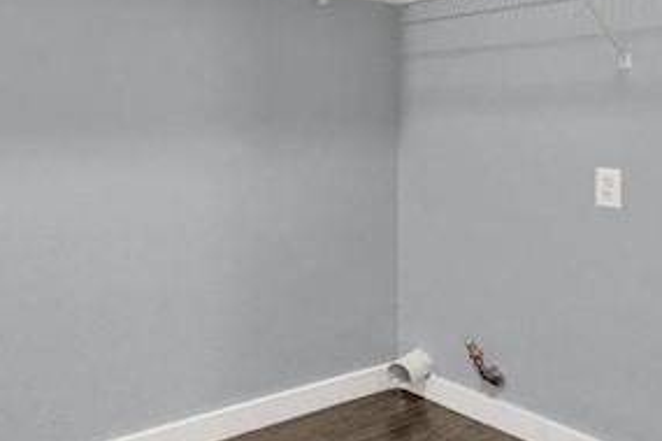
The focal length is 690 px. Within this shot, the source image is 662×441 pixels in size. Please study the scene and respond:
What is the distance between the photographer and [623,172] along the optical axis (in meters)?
2.22

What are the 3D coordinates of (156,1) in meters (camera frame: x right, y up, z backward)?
(-0.55, 0.69, -2.08)

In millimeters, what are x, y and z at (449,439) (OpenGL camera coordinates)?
(367, -707, -2515)

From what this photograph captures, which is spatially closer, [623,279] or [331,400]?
[623,279]

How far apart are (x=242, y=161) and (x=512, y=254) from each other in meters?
0.97

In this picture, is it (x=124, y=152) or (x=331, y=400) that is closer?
(x=124, y=152)

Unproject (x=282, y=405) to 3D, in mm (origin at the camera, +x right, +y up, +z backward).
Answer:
(-191, -639, -2572)

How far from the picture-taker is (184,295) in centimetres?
227

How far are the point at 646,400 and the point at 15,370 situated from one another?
1806mm

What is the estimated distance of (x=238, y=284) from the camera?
2.41m

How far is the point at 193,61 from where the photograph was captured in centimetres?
220

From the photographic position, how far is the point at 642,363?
2252 millimetres

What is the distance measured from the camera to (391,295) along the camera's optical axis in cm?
291

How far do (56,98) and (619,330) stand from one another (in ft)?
5.91

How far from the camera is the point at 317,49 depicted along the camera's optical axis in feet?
8.33

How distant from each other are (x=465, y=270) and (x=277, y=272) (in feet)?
2.26

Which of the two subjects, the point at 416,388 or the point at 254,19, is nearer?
the point at 254,19

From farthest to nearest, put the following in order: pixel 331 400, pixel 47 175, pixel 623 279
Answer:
pixel 331 400, pixel 623 279, pixel 47 175

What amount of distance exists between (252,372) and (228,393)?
0.11 meters

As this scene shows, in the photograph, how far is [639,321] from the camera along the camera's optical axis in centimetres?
224

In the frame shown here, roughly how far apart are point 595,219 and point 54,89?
1.68 metres

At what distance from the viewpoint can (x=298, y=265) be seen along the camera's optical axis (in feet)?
8.47

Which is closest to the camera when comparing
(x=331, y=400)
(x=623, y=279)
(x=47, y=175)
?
(x=47, y=175)
